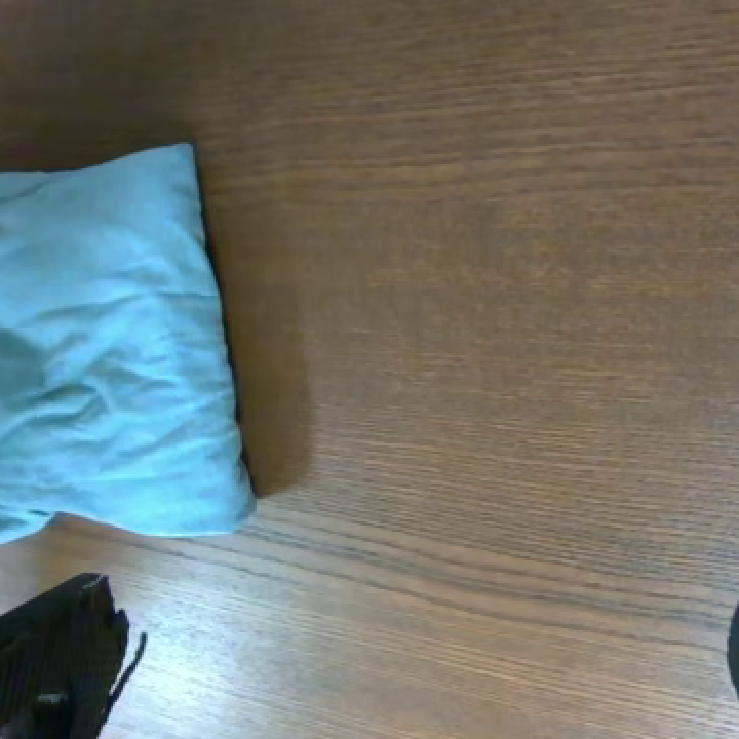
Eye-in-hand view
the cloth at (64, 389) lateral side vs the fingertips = left
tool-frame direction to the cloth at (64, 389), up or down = down
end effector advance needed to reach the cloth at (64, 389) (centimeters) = 19
